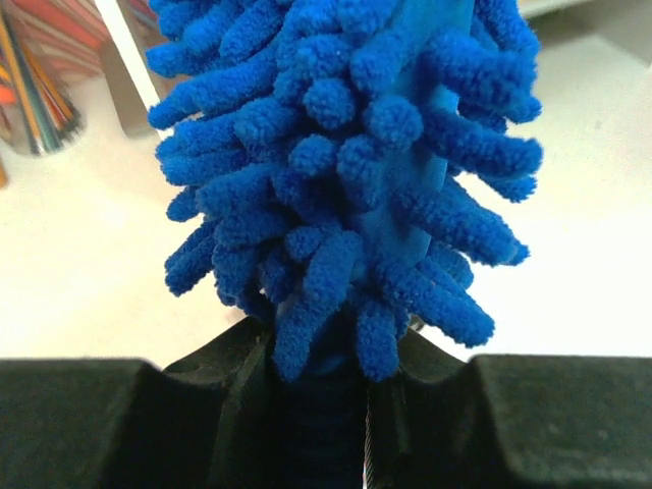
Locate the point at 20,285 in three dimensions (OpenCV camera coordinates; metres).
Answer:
(-0.263, 0.036, 0.341)

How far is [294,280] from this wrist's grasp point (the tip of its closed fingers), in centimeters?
6.8

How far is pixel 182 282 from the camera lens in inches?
3.70

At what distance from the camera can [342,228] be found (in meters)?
0.077

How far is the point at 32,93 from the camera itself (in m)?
0.402

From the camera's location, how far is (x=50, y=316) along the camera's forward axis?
1.059 ft

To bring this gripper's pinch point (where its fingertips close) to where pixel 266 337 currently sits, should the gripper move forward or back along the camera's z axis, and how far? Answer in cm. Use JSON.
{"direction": "back", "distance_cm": 5.5}

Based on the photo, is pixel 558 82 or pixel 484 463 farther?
pixel 558 82

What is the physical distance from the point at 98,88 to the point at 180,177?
1.713 feet

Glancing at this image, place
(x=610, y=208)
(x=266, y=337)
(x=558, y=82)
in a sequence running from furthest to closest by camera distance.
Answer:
(x=558, y=82), (x=610, y=208), (x=266, y=337)

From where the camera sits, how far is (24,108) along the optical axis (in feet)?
1.328

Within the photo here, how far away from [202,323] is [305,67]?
0.919 ft

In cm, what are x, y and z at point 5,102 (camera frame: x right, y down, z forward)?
(-32.2, -14.2, 39.8)

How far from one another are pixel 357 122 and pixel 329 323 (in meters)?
0.041

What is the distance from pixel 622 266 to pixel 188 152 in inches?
14.56

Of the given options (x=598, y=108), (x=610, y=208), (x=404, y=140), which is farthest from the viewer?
(x=598, y=108)

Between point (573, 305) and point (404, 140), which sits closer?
point (404, 140)

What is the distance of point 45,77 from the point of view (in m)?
0.411

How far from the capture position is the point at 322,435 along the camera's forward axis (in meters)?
0.092

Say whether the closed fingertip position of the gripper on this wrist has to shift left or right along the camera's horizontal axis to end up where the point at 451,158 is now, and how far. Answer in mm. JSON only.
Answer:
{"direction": "right", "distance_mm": 24}

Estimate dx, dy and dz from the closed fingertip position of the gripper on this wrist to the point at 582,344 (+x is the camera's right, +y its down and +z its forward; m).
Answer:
(0.191, 0.057, 0.144)

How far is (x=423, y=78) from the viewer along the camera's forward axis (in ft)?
0.231

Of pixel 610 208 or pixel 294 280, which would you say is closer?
pixel 294 280

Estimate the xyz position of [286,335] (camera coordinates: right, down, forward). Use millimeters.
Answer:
(-8, 19, 84)

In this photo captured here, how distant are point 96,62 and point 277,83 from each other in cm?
60.3

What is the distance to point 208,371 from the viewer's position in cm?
7.1

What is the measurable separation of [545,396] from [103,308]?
1.174 ft
